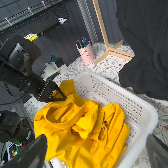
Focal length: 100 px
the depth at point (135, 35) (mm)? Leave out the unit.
391
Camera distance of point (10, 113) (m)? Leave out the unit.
0.443
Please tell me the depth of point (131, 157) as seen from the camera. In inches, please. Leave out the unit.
7.8
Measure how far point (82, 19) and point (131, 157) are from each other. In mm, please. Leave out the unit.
884
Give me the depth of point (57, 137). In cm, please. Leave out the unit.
29.7
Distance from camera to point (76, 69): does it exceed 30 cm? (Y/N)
Y
